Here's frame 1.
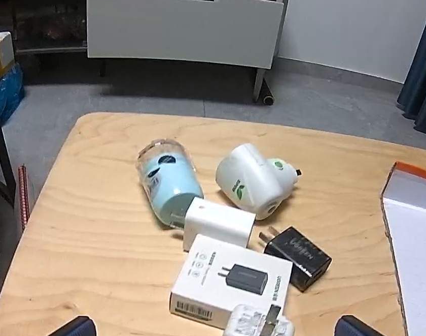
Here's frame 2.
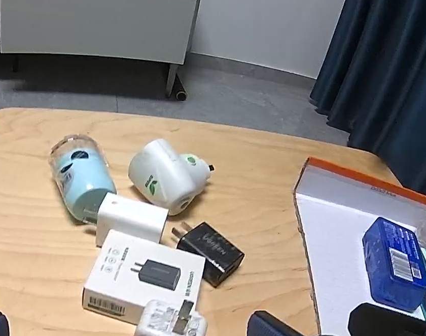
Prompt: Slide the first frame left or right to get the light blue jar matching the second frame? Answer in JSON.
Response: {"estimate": "left"}

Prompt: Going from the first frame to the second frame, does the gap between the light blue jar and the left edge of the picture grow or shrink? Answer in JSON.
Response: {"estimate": "shrink"}

